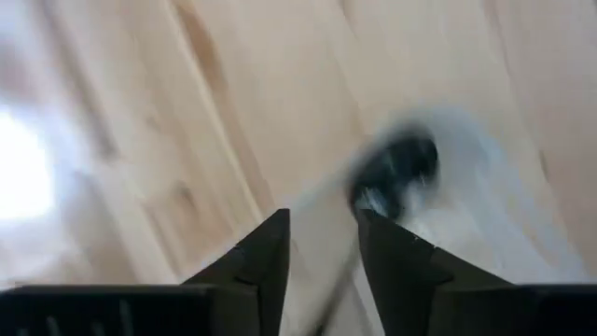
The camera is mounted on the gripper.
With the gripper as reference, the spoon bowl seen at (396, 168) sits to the right.
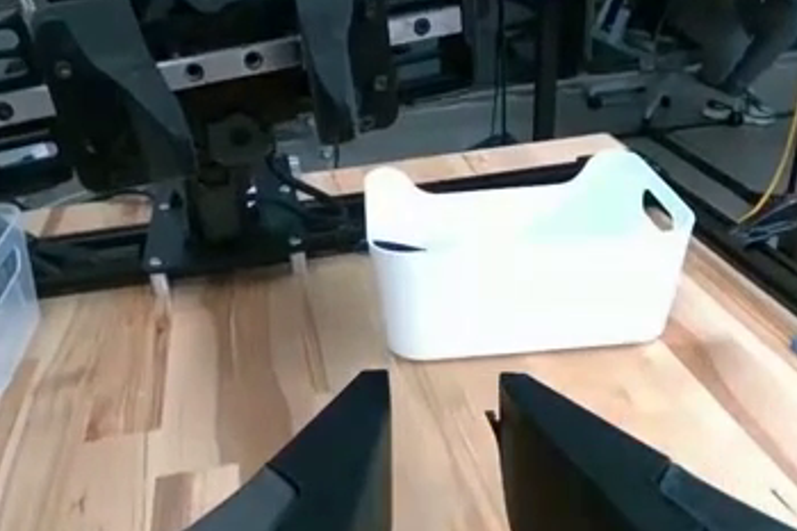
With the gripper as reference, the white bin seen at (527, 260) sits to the right.
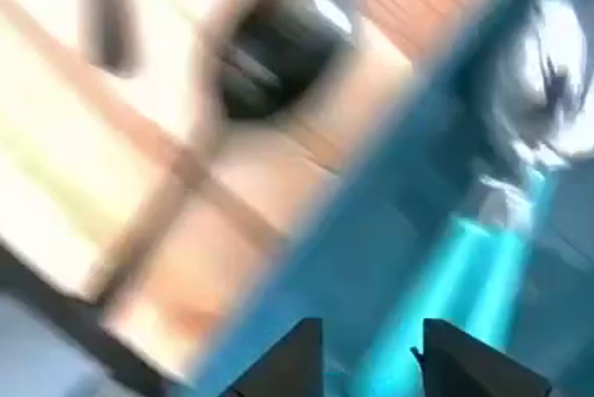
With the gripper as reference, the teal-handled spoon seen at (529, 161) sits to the right.
